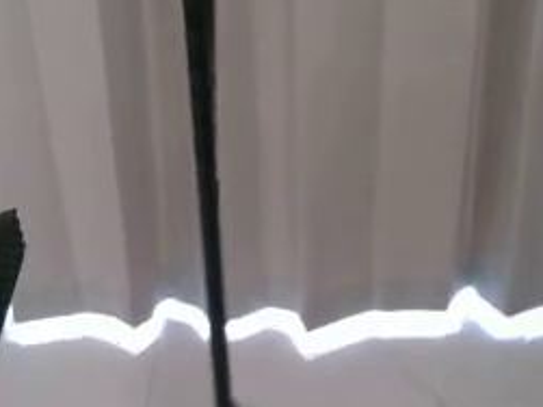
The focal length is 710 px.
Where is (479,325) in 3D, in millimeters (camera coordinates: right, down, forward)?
(414, 249, 1433)

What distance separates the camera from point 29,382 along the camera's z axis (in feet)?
4.168

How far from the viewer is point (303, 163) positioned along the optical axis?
131.5cm

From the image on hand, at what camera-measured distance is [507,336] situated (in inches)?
55.39

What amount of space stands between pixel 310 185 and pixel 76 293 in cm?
52.3

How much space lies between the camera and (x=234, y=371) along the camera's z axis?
1.314 meters

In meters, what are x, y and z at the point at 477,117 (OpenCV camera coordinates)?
(0.370, -0.153, 1.322)

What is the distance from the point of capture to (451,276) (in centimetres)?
143.0

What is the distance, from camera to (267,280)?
143.2cm

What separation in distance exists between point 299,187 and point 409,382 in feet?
1.352

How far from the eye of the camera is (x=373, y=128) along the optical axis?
51.76 inches

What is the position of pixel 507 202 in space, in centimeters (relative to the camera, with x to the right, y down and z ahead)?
(44.5, 0.1, 137.5)

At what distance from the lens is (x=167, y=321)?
143.4 cm

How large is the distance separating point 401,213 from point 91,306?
0.645 m

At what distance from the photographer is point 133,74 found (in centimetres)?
126.5

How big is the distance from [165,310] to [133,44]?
538 millimetres

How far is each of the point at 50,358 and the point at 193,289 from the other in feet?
1.032

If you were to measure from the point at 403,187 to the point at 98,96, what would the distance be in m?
0.587
